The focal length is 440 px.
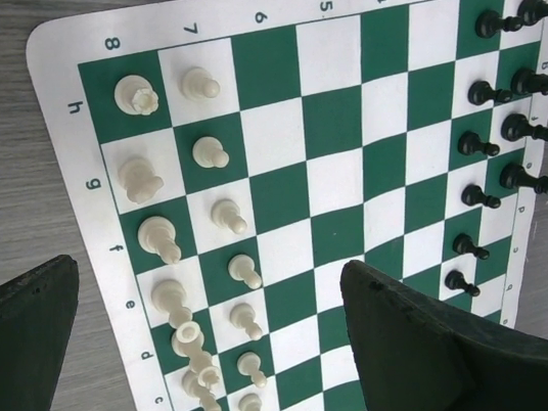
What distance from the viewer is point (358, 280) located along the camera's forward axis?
0.133 metres

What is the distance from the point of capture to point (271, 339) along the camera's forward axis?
0.296 meters

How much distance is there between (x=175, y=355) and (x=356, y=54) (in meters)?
0.204

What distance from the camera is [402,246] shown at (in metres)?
0.325

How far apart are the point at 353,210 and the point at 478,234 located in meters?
0.129

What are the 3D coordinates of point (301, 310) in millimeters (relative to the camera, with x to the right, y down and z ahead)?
(17, 70, 300)

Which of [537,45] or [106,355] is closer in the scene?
[106,355]

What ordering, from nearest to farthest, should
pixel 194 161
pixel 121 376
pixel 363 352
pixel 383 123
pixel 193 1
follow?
pixel 363 352 < pixel 193 1 < pixel 194 161 < pixel 121 376 < pixel 383 123

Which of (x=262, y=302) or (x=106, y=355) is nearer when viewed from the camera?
(x=106, y=355)

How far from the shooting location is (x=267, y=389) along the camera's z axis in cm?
31.0

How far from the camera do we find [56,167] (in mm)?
194

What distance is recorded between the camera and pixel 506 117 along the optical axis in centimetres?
33.0

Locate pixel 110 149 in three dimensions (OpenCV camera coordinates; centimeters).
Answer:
(-7.8, -2.7, 20.4)

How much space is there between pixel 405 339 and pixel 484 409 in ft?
0.094

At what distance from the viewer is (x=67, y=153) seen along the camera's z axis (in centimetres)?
19.5

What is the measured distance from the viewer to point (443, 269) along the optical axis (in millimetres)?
356

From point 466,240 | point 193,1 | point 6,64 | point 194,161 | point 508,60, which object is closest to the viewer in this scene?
point 6,64

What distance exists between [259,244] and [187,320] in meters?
0.066

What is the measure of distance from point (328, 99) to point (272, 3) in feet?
0.201

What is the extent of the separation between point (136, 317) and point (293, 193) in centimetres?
11.5

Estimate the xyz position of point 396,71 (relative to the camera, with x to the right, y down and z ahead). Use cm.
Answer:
(7.0, -7.8, 27.0)

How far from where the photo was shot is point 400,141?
0.291m
